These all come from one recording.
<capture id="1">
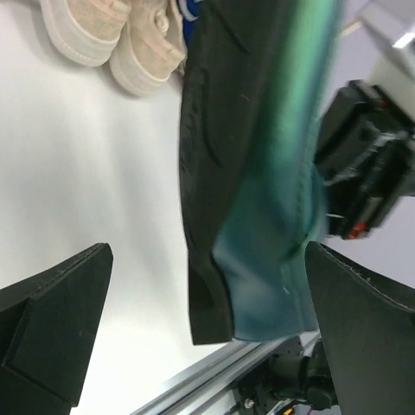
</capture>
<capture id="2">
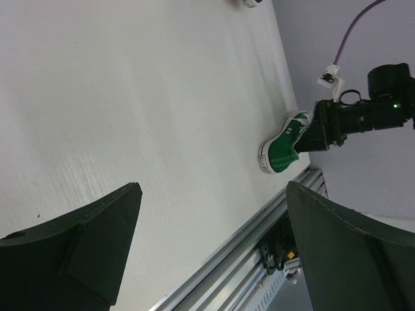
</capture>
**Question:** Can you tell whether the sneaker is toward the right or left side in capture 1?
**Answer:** left

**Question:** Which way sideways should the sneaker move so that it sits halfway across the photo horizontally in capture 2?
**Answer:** left

